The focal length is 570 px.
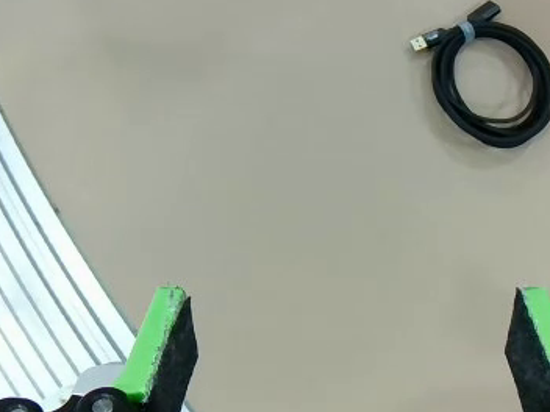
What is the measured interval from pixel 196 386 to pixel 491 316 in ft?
0.87

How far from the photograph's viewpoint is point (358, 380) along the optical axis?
473mm

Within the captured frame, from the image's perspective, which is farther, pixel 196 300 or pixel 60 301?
pixel 60 301

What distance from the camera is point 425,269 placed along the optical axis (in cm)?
48.0

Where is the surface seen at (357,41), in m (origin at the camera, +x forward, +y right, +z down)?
(0.503, 0.074, -0.151)

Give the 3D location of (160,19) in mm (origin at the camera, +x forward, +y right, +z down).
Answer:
(512, -111, -174)

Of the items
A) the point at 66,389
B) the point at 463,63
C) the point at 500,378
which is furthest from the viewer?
the point at 66,389

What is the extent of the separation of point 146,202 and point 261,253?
112 mm

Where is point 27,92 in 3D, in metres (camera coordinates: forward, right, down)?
(0.511, -0.242, -0.106)

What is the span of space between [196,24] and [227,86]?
0.230 ft

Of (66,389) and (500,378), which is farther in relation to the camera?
(66,389)

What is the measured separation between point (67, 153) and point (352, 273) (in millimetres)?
279

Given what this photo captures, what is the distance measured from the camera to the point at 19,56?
0.52 m

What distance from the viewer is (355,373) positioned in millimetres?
474

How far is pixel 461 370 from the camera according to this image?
1.543ft

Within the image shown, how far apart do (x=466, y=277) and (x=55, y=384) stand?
0.48 m

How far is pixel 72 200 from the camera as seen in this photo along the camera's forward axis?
19.61 inches

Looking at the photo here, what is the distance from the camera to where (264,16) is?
1.669 ft

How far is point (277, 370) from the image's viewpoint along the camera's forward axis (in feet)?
1.56

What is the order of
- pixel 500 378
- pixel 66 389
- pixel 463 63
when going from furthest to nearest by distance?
pixel 66 389
pixel 463 63
pixel 500 378

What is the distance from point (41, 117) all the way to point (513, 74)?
45.0 centimetres

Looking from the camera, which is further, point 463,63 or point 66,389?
point 66,389

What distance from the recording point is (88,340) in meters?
0.63
